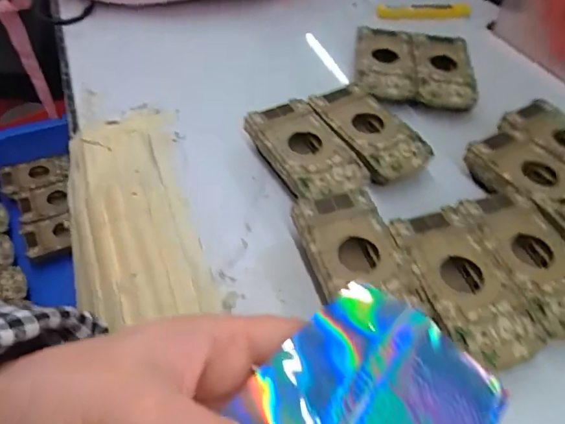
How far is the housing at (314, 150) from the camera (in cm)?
32.3
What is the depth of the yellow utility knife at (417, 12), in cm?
50.1
